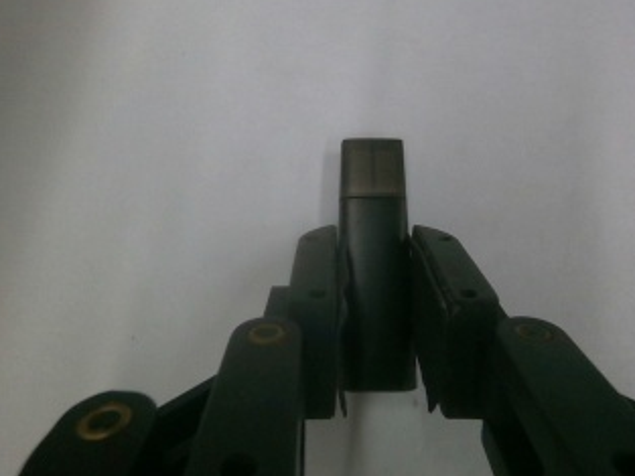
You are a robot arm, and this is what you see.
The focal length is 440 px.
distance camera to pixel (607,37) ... 127 mm
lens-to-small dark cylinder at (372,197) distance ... 93 mm
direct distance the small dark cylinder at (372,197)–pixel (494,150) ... 48 mm
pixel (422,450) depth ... 103 mm
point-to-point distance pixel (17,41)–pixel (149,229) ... 69 mm
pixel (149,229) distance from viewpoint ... 115 mm
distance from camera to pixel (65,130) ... 121 mm
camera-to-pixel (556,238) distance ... 114 mm
